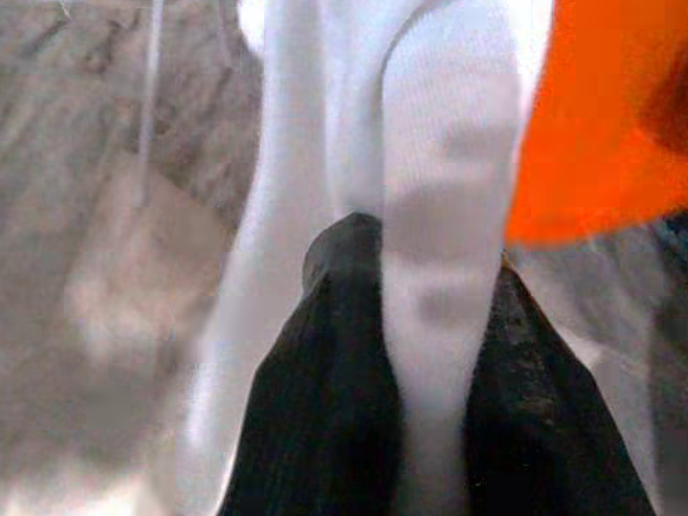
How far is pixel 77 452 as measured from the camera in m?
0.745

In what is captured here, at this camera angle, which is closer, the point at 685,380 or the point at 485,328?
the point at 485,328

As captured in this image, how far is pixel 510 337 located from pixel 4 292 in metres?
0.946

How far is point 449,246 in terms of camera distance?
0.208 ft

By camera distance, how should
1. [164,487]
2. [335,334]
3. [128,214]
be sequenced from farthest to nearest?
[128,214] > [164,487] > [335,334]

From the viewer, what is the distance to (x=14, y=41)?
3.677 feet

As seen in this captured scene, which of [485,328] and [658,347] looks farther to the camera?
[658,347]

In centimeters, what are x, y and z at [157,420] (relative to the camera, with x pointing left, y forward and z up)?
(24.9, 77.4, -21.7)

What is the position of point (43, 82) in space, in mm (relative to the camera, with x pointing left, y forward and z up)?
(573, 1066, 335)

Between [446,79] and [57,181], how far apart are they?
1020mm

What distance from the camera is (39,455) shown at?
739 mm

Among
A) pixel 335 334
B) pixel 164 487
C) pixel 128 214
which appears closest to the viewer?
pixel 335 334

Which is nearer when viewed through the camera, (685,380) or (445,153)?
(445,153)

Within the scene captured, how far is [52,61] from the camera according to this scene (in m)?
1.099

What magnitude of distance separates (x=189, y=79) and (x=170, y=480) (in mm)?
749

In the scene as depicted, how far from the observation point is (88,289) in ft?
2.824

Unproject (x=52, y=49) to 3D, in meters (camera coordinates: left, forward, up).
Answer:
(0.587, 1.118, 0.420)

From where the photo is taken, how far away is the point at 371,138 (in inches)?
2.98

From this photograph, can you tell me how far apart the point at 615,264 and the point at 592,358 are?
0.620ft

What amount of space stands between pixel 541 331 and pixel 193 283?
0.858 meters

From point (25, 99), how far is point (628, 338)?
1.134 m

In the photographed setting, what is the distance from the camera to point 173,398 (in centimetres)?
79.1

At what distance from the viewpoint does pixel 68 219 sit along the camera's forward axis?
3.008ft
